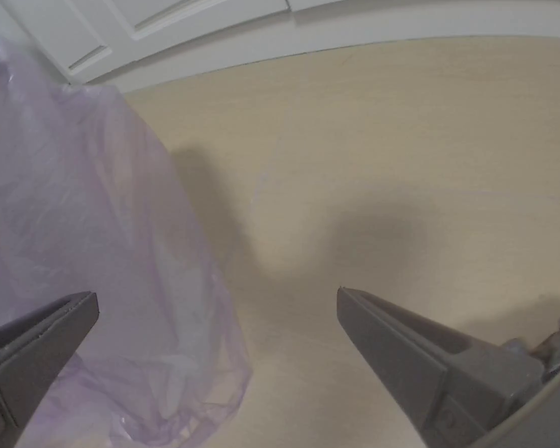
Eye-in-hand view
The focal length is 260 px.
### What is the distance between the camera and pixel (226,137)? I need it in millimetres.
349mm

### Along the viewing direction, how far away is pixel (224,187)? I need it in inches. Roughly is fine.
12in

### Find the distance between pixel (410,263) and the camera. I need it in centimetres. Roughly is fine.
20cm

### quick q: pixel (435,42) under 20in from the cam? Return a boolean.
true

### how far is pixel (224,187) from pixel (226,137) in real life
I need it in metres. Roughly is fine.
0.09m

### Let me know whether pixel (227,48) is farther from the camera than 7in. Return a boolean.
true

